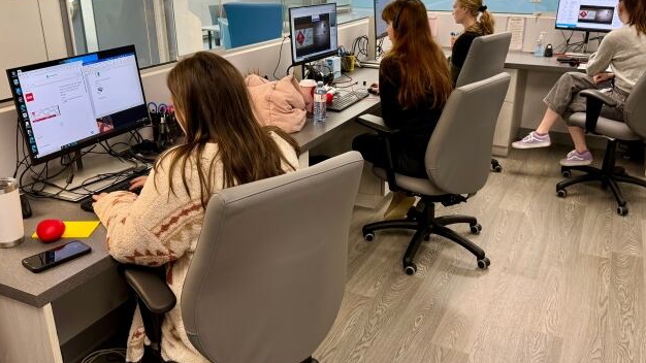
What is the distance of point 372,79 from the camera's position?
3646mm

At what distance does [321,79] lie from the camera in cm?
335

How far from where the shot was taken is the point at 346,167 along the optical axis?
1.28 metres

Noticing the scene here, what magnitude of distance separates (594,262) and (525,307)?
610 mm

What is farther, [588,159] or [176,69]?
[588,159]

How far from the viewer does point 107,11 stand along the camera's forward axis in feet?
10.6

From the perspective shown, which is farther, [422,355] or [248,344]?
[422,355]

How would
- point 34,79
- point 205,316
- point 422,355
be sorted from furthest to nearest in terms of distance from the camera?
1. point 422,355
2. point 34,79
3. point 205,316

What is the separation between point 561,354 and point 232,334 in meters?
1.43

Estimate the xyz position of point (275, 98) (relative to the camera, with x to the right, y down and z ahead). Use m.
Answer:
(-0.21, -0.37, 2.57)

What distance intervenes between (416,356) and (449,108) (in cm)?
96

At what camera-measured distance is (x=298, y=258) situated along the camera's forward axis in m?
1.36

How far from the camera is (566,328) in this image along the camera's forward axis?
7.70ft

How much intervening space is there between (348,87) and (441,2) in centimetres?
215

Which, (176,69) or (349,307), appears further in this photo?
(349,307)

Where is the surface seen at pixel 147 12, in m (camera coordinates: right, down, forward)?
(-1.02, -0.98, 3.43)

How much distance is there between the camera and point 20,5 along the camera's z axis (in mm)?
2376

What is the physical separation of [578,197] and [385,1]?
73.6 inches

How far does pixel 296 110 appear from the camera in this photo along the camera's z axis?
2.63 metres

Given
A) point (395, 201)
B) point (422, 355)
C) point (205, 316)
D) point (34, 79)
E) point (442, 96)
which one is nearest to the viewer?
point (205, 316)

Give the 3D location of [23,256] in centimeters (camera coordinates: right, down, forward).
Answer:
(-77, 19, 154)

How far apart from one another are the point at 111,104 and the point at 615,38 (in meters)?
2.82

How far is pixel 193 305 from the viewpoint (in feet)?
4.30
